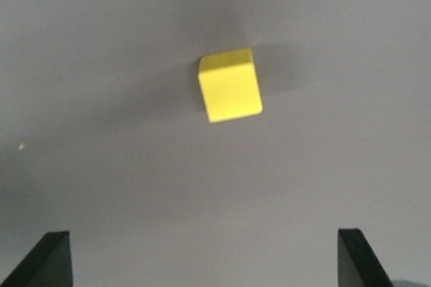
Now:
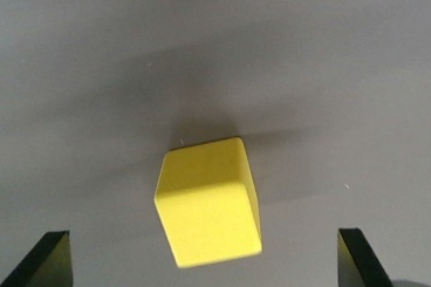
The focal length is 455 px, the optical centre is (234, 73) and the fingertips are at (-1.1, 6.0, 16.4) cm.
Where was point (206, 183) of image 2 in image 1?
[230, 65]
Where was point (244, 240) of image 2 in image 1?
[251, 103]
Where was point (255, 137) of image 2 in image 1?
[259, 47]
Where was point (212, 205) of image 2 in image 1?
[233, 78]
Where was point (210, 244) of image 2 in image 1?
[230, 105]
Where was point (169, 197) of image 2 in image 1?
[207, 72]
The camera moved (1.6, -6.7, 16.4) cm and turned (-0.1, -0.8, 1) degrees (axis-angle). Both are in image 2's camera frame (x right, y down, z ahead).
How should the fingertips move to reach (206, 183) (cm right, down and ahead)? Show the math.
Same point in image 1: (230, 65)
Lens distortion: small
Without the rotation = (230, 65) rotated by (0.1, 0.8, -1) degrees = (236, 64)
Disparity in y = 64 - 183 = -119 px
Pixels from centre = 64 - 73 = -9 px
Depth = (focal length × move down - pixels from centre × move ahead) / disparity = (455 × (-6.7) - (-9) × 16.4) / (-119) = (-3048.5 - (-147.6)) / (-119) = -2900.9 / (-119) = 24.4 cm
Right of the camera = (x - centre x) × depth / focal length = (206 - 234) × 24.4 / 455 = -1.5 cm
Down from the camera = (y - centre y) × depth / focal length = (183 - 73) × 24.4 / 455 = 5.9 cm
From the fingertips = (right, down, depth) - fingertips = (-1.5, 5.9, 24.4) - (-1.1, 6.0, 16.4) = (-0.4, -0.1, 8.0) cm
Between the fingers? no
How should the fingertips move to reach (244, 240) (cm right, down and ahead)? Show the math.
Same point in image 1: (251, 103)
Lens distortion: small
Without the rotation = (251, 103) rotated by (0.1, 0.8, -1) degrees = (258, 102)
Disparity in y = 102 - 240 = -138 px
Pixels from centre = 102 - 73 = 29 px
Depth = (focal length × move down - pixels from centre × move ahead) / disparity = (455 × (-6.7) - 29 × 16.4) / (-138) = (-3048.5 - 475.6) / (-138) = -3524.1 / (-138) = 25.5 cm
Right of the camera = (x - centre x) × depth / focal length = (244 - 234) × 25.5 / 455 = 0.6 cm
Down from the camera = (y - centre y) × depth / focal length = (240 - 73) × 25.5 / 455 = 9.4 cm
From the fingertips = (right, down, depth) - fingertips = (0.6, 9.4, 25.5) - (-1.1, 6.0, 16.4) = (1.7, 3.4, 9.1) cm
Between the fingers? no
